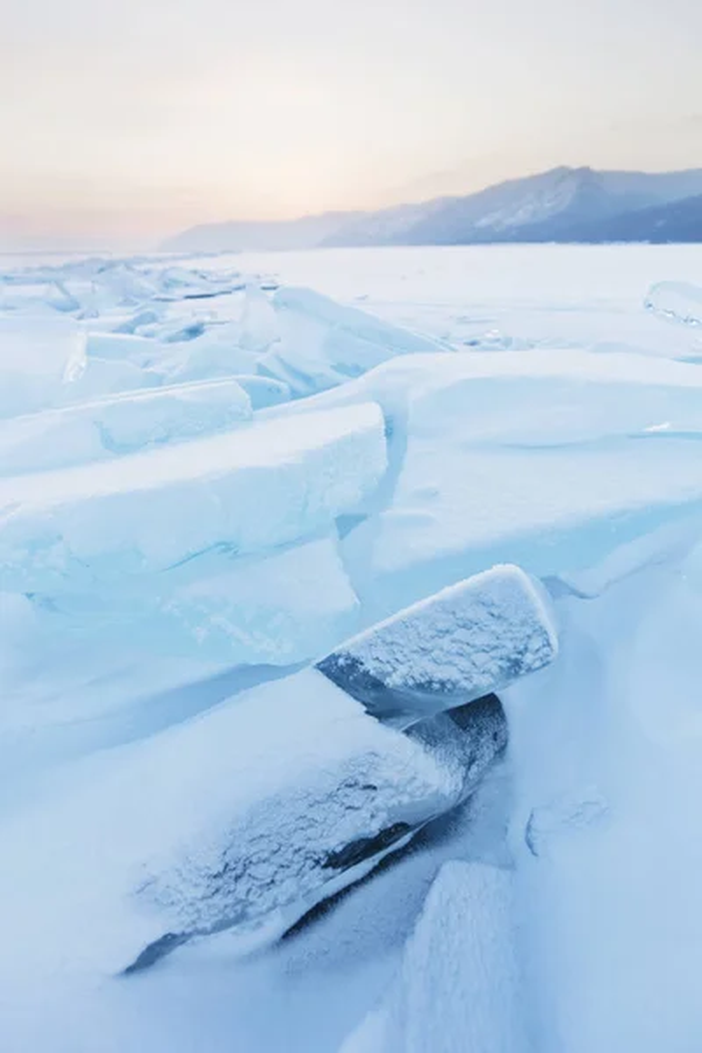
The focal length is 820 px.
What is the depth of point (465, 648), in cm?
157.0
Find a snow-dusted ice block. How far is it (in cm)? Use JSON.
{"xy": [450, 646], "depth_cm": 157.3}
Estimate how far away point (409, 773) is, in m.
1.51
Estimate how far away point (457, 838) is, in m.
1.60
